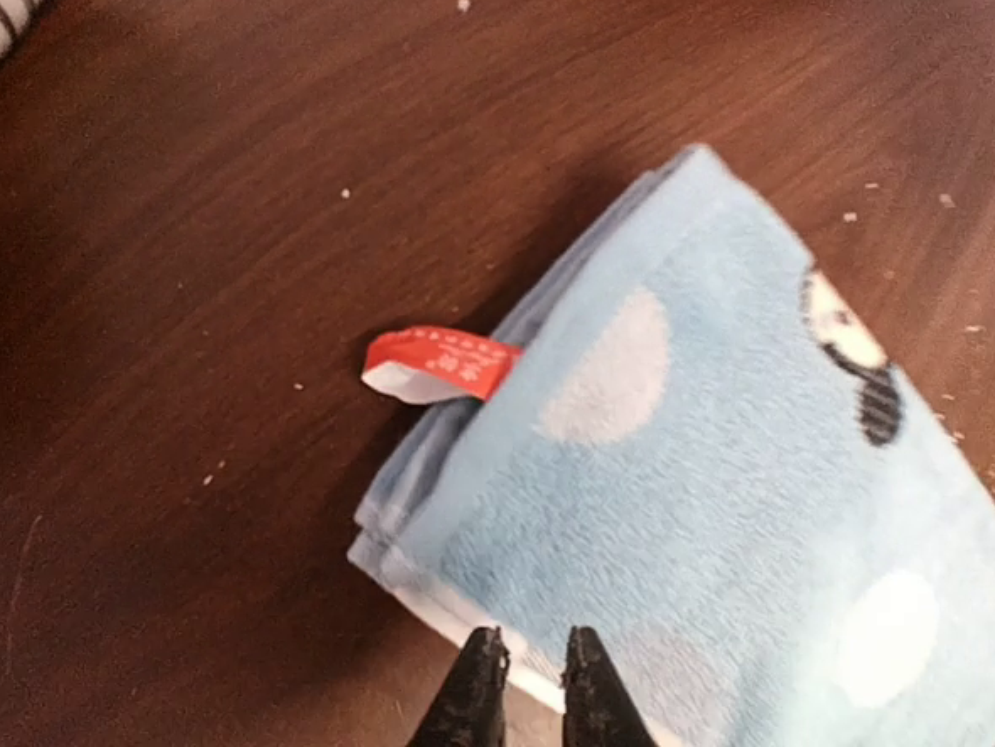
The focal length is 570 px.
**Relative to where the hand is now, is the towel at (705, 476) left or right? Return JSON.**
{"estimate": "right"}

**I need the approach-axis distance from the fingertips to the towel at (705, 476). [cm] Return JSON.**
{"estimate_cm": 4.7}

